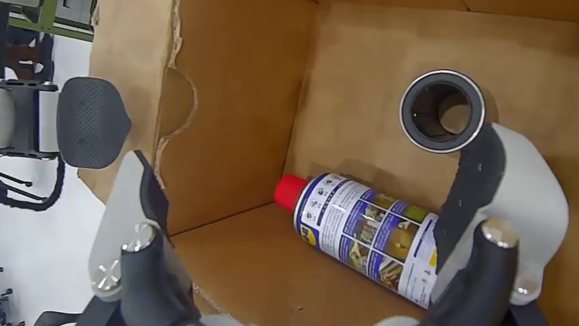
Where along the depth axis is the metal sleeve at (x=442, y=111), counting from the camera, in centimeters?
~24.3 centimeters.

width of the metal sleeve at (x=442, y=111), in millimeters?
~51 millimeters.

